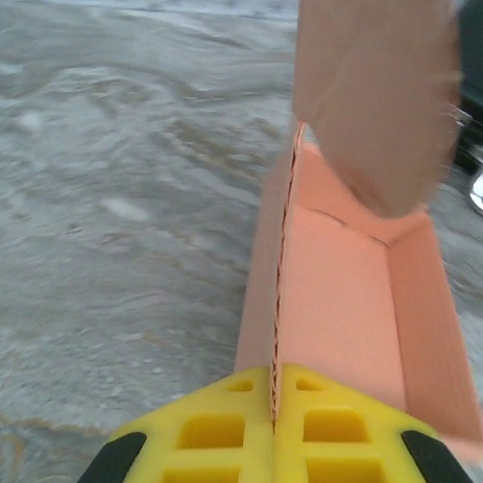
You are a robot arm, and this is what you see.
### how far is the paper box near (343, 300) in front of gripper along the direction its pointing
Measure in inches.
~5.3 inches

### Check: the paper box near (343, 300) lies to the left of the end effector? Yes or no?
no

